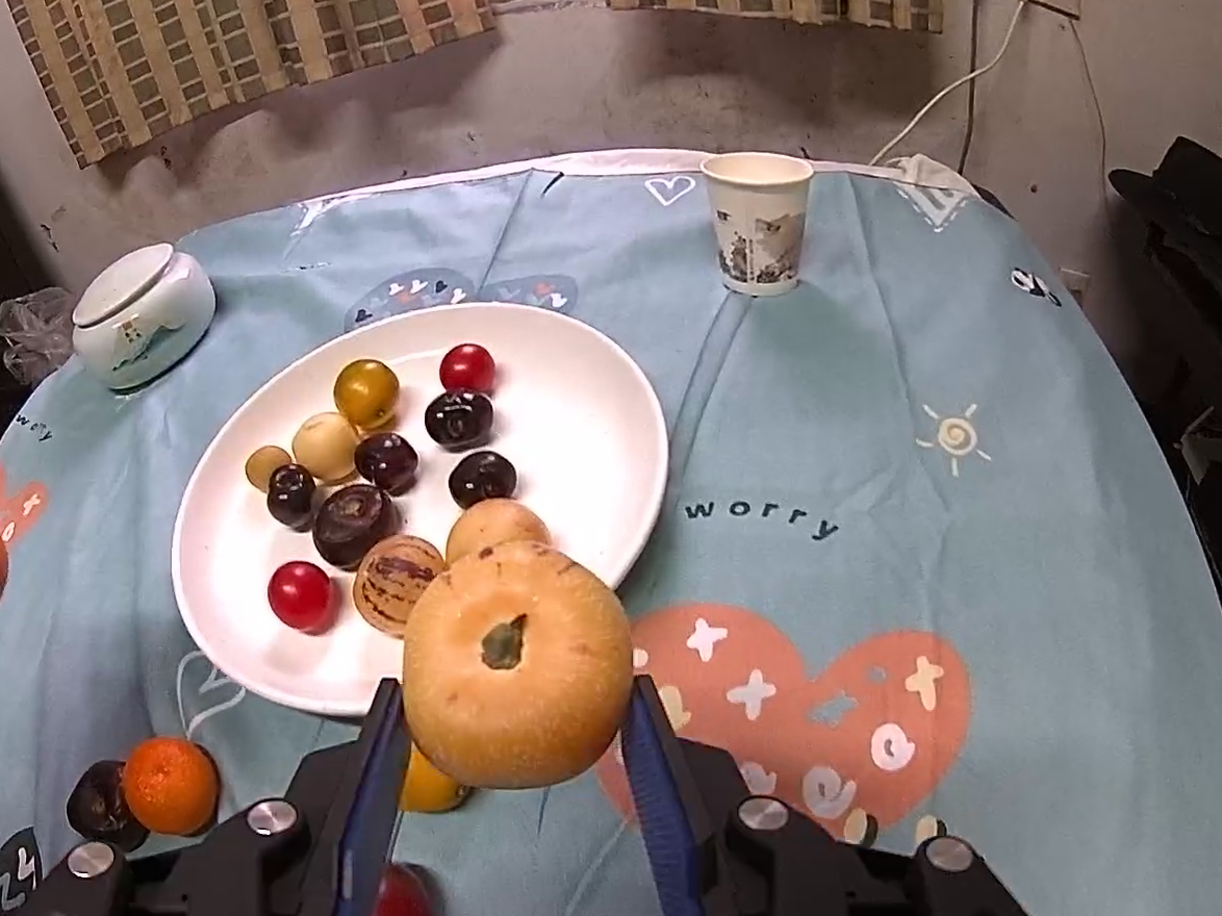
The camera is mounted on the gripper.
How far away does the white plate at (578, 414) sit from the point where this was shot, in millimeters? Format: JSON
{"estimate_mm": 326}

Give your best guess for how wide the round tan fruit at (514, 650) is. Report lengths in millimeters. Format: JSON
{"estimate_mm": 40}

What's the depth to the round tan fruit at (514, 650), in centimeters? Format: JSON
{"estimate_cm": 10.5}

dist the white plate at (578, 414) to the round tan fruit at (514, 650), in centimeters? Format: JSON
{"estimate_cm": 23.8}

